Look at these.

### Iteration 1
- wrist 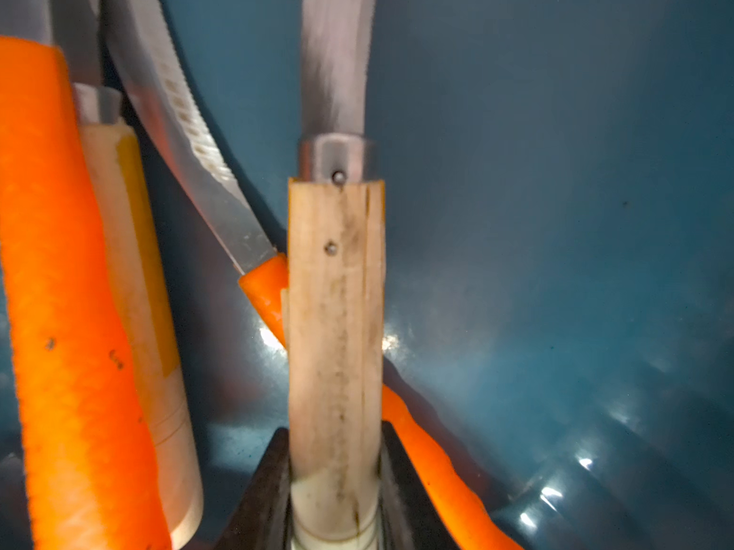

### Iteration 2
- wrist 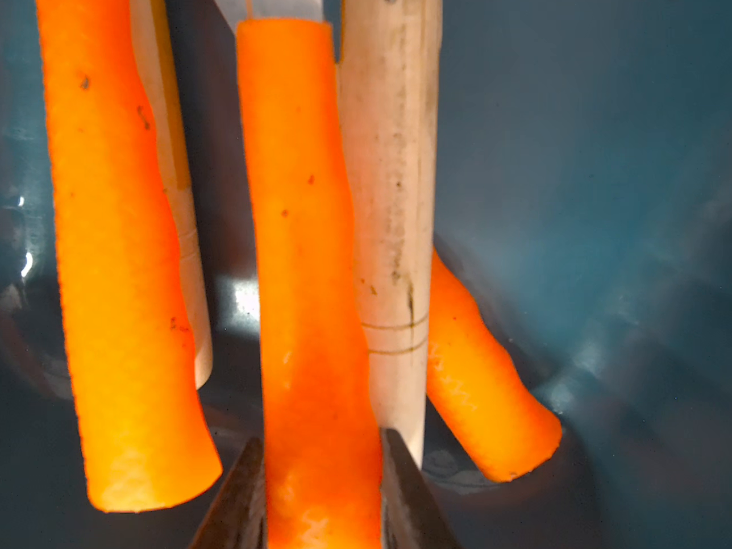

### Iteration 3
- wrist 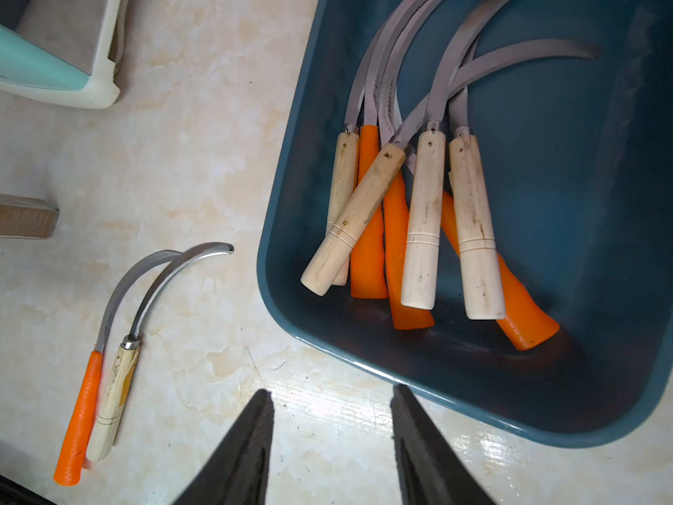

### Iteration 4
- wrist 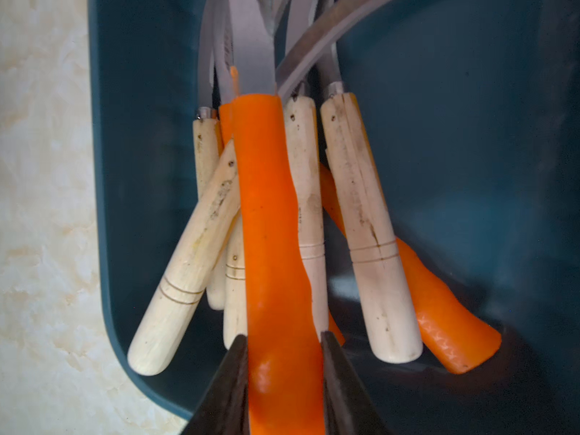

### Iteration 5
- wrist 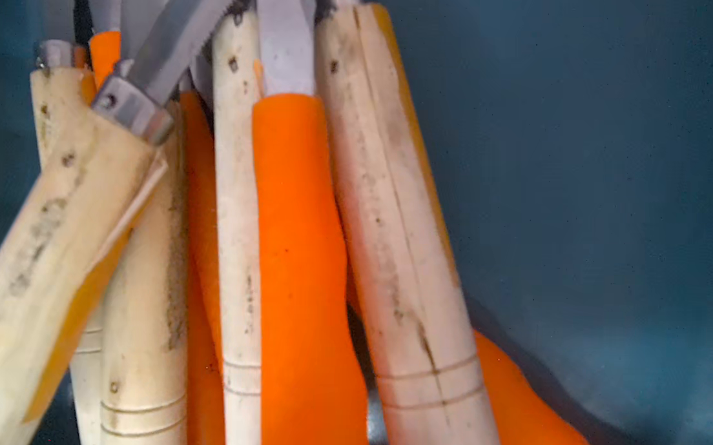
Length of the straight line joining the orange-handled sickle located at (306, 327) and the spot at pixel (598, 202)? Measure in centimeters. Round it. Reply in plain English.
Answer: The straight-line distance between the orange-handled sickle located at (306, 327) and the spot at pixel (598, 202) is 9 cm.
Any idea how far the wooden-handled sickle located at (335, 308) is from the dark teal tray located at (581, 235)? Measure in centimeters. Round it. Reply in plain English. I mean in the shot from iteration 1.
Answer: The 3D distance between the wooden-handled sickle located at (335, 308) and the dark teal tray located at (581, 235) comes to 8 cm.
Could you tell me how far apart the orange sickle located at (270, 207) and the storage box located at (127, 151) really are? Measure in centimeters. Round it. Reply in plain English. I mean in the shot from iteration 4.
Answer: Going straight from the orange sickle located at (270, 207) to the storage box located at (127, 151) covers 11 cm.
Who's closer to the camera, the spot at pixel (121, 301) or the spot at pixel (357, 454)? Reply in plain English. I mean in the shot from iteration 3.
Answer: Between the spot at pixel (121, 301) and the spot at pixel (357, 454), the one closer to the camera is the spot at pixel (357, 454).
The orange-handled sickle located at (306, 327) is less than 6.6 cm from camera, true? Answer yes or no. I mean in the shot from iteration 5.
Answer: no
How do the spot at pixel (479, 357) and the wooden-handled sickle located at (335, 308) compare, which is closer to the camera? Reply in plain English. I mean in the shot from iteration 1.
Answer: Measured from the camera, the closer of the spot at pixel (479, 357) and the wooden-handled sickle located at (335, 308) is the wooden-handled sickle located at (335, 308).
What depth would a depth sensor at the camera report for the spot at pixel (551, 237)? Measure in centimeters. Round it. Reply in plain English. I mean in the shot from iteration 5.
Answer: From the lens, the spot at pixel (551, 237) is about 13 cm away.
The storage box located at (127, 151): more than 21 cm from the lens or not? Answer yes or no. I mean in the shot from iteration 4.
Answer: no
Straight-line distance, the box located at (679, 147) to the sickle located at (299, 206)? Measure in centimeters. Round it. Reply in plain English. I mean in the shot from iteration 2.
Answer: The Euclidean distance from the box located at (679, 147) to the sickle located at (299, 206) measures 12 cm.
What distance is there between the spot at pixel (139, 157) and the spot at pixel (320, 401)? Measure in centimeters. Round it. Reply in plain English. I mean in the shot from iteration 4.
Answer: Going straight from the spot at pixel (139, 157) to the spot at pixel (320, 401) covers 16 cm.
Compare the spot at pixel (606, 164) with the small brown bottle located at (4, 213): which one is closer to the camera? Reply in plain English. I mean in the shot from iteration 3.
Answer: Between the spot at pixel (606, 164) and the small brown bottle located at (4, 213), the one closer to the camera is the spot at pixel (606, 164).
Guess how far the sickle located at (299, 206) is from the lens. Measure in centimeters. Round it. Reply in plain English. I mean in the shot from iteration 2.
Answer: The camera depth at the sickle located at (299, 206) is 7 cm.
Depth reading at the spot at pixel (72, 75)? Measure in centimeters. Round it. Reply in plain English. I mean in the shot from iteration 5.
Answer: The estimated depth of the spot at pixel (72, 75) from the camera is 13 cm.
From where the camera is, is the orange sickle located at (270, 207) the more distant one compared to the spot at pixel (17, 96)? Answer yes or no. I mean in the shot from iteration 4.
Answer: no
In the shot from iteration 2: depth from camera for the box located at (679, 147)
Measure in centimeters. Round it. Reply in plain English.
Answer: Looking through the camera, the box located at (679, 147) is about 13 cm away.
